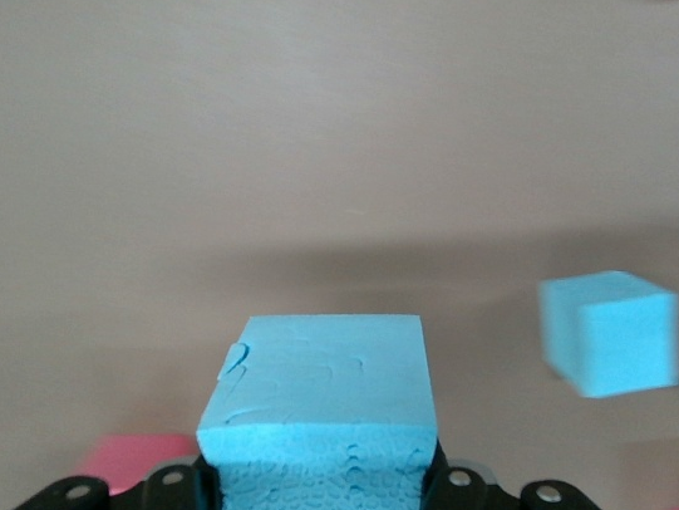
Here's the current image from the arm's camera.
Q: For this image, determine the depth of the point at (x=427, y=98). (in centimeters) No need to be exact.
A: Somewhere near 32 centimeters.
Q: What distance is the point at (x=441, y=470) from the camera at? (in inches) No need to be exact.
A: About 5 inches.
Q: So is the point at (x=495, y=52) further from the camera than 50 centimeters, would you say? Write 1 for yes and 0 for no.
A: 0
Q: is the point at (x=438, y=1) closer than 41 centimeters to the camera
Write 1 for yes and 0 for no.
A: 1
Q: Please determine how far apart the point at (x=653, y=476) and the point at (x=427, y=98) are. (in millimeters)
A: The distance is about 353 millimeters.
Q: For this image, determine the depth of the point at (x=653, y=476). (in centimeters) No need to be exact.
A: About 38 centimeters from the camera.
